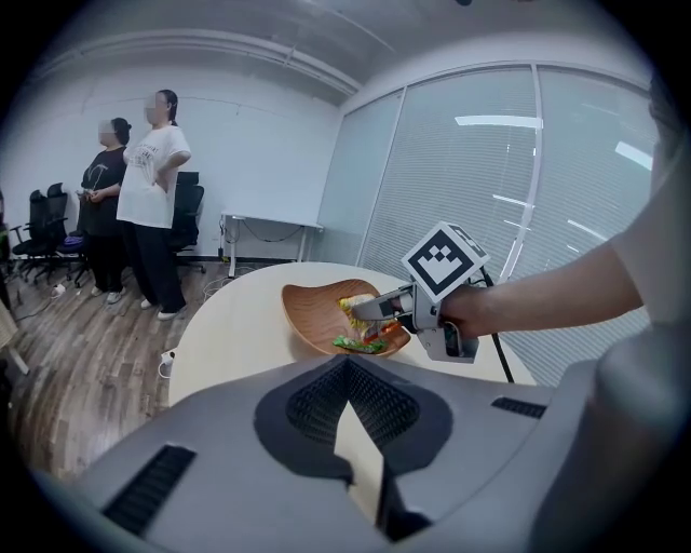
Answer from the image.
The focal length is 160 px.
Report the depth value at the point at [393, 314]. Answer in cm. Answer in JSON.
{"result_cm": 21.4}
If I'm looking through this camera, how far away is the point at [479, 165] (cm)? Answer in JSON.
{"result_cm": 66.7}
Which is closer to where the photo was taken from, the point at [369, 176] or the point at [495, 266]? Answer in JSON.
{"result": "point at [495, 266]"}
